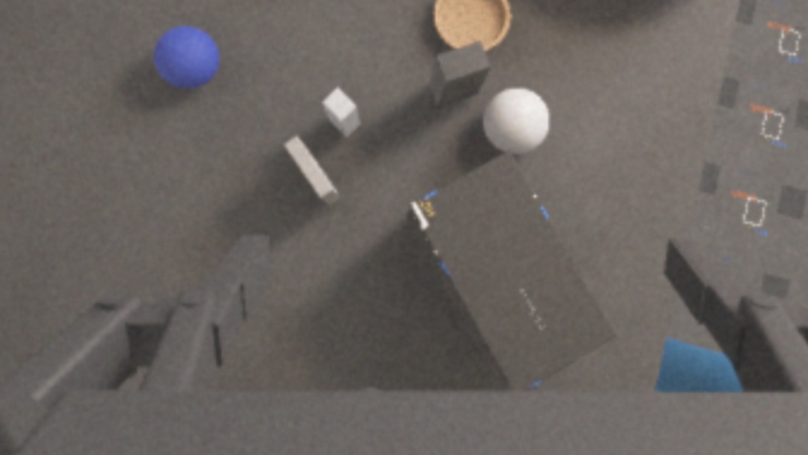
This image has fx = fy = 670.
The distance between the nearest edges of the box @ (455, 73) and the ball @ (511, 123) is 1.1 centimetres.
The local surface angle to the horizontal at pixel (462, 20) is 0 deg.
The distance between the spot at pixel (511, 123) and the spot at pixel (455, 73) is 5.3 centimetres.
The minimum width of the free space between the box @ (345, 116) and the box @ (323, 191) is 2.5 centimetres.
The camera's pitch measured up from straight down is 3 deg.
